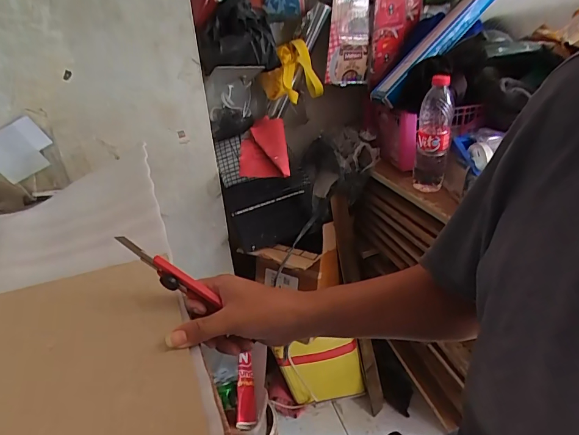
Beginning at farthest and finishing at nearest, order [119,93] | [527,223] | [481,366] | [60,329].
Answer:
[119,93]
[60,329]
[481,366]
[527,223]

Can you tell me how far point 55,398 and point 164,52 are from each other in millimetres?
571

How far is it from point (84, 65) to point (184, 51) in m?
0.18

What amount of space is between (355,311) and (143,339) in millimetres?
229

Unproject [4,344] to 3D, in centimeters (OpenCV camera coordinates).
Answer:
(-29.9, 13.3, 41.1)

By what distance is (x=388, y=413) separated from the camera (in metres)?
1.23

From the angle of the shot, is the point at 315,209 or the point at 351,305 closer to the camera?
the point at 351,305

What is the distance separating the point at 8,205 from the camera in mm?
756

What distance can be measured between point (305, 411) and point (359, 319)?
964mm

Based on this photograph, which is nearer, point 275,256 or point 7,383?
point 7,383

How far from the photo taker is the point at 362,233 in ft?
3.34

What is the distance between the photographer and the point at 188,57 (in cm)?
71.4

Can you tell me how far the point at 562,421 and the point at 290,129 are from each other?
2.864 ft

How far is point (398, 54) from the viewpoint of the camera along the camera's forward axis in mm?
916

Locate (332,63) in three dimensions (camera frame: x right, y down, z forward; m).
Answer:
(0.096, -0.342, 0.869)

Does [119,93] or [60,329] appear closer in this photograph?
[60,329]

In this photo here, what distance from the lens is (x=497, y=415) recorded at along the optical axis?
0.26 metres

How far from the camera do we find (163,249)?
531mm

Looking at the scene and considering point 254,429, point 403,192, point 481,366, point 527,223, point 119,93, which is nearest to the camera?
point 527,223

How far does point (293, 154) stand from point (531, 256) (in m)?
0.88

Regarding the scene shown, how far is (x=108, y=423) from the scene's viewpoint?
0.35 meters

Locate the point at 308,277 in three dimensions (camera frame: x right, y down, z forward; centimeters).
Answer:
(4.6, 14.4, 94.9)

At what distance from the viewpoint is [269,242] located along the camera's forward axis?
0.97 meters
